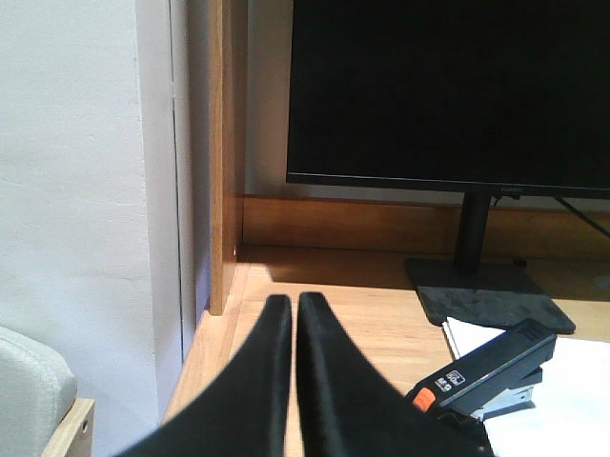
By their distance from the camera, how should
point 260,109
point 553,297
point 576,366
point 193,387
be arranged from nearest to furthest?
point 193,387, point 576,366, point 553,297, point 260,109

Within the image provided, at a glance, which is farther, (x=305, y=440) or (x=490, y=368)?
(x=490, y=368)

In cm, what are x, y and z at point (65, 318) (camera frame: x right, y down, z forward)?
(-27.5, 13.2, 56.5)

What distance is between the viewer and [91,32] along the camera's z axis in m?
0.455

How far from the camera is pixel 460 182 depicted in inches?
21.80

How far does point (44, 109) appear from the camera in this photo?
481mm

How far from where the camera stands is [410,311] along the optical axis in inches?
23.36

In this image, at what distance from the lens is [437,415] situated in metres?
0.371

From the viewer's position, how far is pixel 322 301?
10.7 cm

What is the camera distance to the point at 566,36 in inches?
19.88

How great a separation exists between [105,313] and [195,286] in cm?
15.5

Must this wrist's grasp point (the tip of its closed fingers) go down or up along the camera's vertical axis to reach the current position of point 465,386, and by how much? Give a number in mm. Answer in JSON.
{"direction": "down", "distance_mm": 112}

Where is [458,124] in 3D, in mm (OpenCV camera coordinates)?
(187, -96, 536)

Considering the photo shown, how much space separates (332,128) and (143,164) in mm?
214

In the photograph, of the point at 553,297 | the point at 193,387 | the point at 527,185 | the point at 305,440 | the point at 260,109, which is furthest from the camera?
the point at 260,109

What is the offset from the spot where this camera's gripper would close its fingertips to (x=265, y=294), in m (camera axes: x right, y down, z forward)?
(-0.039, 0.084, 0.500)

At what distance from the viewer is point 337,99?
1.756ft

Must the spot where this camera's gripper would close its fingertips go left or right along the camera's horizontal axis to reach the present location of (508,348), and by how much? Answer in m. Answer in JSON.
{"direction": "right", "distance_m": 0.180}

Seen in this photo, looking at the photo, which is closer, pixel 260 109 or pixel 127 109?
pixel 127 109

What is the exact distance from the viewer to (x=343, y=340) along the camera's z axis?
0.091 metres

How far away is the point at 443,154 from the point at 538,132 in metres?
0.107

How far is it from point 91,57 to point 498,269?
60.3 centimetres

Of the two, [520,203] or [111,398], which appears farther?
[520,203]

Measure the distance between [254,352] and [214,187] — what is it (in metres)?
0.437

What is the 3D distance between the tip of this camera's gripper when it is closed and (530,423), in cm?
38.6

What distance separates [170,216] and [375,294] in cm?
28.9

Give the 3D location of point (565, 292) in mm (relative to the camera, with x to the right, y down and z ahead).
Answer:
(378, 117, 659)
